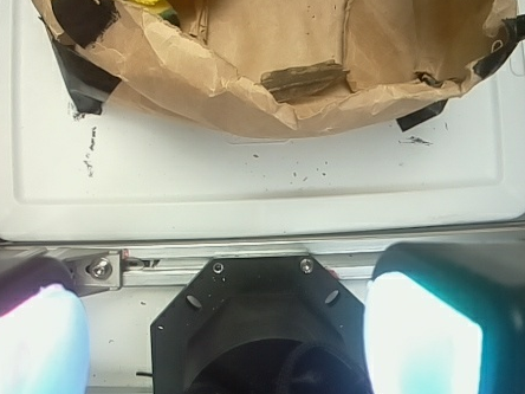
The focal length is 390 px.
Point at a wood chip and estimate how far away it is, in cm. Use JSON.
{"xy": [304, 82], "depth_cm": 28.8}
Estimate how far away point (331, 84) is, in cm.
29.0
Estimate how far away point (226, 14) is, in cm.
30.2
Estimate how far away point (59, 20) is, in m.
0.188
